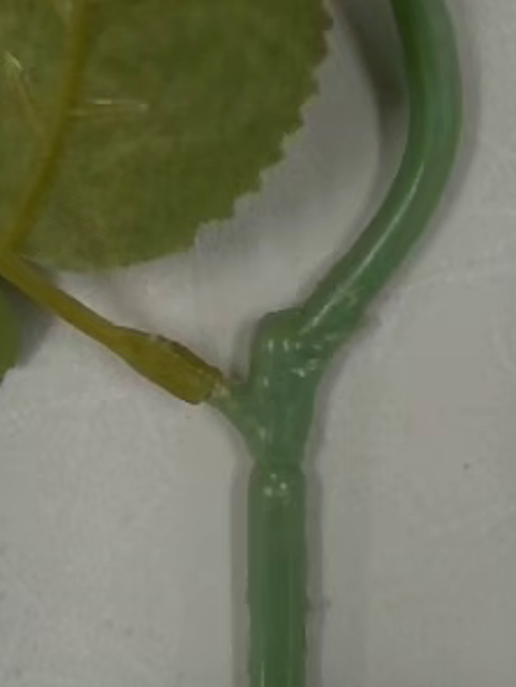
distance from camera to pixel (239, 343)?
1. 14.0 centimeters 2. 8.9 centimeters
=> 2.
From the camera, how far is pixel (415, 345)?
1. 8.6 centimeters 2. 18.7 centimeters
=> 1.
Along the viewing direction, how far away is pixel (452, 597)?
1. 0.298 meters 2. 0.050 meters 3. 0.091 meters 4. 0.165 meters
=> 3.
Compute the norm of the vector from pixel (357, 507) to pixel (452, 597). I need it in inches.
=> 0.5 inches.
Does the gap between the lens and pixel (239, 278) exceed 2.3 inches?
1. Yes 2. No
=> 1.
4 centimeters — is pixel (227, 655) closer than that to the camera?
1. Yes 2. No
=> 2.
